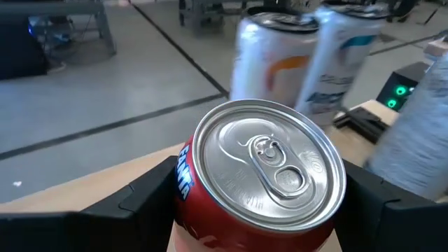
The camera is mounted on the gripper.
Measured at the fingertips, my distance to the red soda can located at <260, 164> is 1.2 inches.
